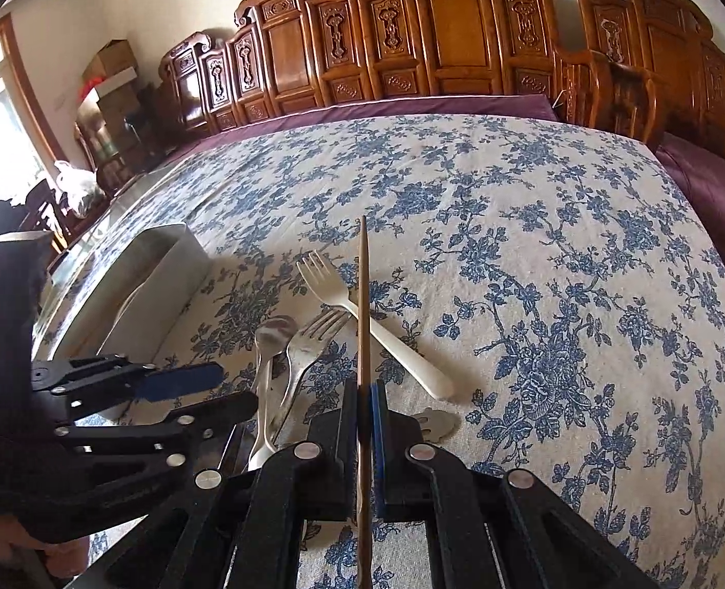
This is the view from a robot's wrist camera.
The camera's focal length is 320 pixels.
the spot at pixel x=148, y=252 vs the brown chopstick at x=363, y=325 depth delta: 18.6 cm
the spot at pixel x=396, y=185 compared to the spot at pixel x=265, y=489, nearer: The spot at pixel x=265, y=489
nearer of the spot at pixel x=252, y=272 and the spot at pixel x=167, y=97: The spot at pixel x=252, y=272
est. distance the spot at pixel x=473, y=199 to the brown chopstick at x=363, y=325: 20.8 cm
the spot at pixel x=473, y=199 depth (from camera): 28.5 cm
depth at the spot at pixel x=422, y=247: 25.5 cm
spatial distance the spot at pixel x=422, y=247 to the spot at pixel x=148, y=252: 32.7 cm
